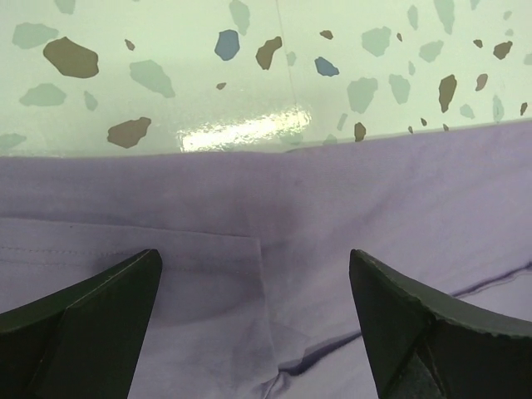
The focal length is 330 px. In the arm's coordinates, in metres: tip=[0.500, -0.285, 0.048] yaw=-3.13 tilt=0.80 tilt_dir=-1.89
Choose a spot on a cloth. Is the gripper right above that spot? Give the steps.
Cloth: pixel (253, 232)
Where the gripper would land: (237, 241)
Gap right in the picture ~ 0.009 m
Gap up in the picture ~ 0.005 m
Picture right, in the arm's axes = (cos(yaw), sin(yaw)) = (cos(-3.13), sin(-3.13)) = (-1.000, -0.012)
Picture up, in the arm's axes = (-sin(yaw), cos(yaw)) = (0.012, -1.000)
Move = gap right * picture right + gap up * picture up = 0.009 * (-1.000, -0.012) + 0.005 * (0.012, -1.000) = (-0.009, -0.005) m
Goal = tip + move = (0.500, -0.285) + (-0.009, -0.005) = (0.491, -0.290) m
Length of the move = sqrt((-0.009)**2 + (-0.005)**2) = 0.010 m
Lined up (within 0.02 m)? 0.010 < 0.02, so yes
